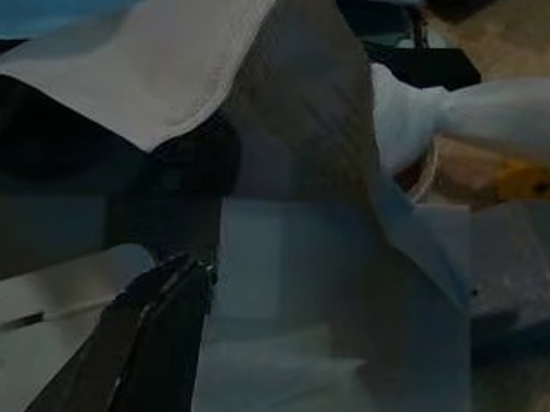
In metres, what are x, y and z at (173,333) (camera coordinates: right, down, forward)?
(-0.013, 0.016, 0.094)

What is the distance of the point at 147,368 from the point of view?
0.276ft

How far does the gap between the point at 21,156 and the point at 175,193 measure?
57mm

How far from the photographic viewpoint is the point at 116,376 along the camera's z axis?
0.256 ft

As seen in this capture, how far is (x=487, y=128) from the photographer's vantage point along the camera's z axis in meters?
0.245

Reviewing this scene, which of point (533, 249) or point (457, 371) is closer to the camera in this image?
point (457, 371)

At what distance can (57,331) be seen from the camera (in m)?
0.187

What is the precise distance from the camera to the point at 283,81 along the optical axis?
0.195 meters

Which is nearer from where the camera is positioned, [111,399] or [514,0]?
[111,399]

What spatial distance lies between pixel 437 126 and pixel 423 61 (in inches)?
2.74

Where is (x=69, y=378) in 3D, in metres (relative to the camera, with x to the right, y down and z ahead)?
(-0.022, 0.018, 0.079)

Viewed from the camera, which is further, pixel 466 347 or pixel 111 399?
pixel 466 347

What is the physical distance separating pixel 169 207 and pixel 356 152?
0.198ft

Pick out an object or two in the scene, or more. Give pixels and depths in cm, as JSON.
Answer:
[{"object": "folded white paper napkin", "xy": [216, 69], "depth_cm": 15.3}]

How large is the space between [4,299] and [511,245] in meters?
0.149

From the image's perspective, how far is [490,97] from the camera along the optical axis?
246mm

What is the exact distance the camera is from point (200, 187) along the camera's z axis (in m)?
0.221

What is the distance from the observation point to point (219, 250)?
0.210 metres
